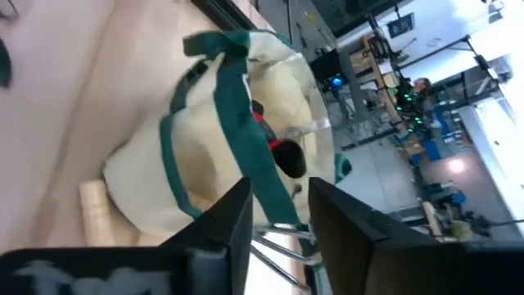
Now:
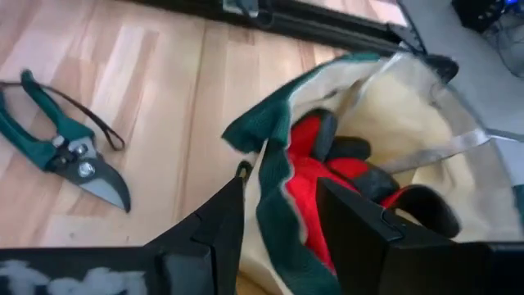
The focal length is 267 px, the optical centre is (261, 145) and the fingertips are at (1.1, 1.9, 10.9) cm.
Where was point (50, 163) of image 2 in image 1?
out of view
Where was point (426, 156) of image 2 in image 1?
[293, 131]
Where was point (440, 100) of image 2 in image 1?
[311, 96]
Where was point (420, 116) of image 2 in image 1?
[296, 104]
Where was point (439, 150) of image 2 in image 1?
[301, 128]
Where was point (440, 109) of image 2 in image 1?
[309, 102]
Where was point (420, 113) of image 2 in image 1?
[297, 102]
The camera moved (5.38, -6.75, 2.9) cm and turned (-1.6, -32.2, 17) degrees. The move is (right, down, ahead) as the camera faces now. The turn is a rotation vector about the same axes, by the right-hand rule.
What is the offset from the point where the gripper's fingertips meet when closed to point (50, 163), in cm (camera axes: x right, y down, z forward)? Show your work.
Same point in image 1: out of view, so can't triangulate
Depth by eye ≈ 21.8 cm
Right of the camera ≈ -17.4 cm
Down from the camera ≈ 1.5 cm
Offset = (right, down, depth) − fingertips = (-17.4, 1.5, 21.8) − (1.1, 1.9, 10.9) = (-18.5, -0.4, 10.9) cm
Between the fingers? no
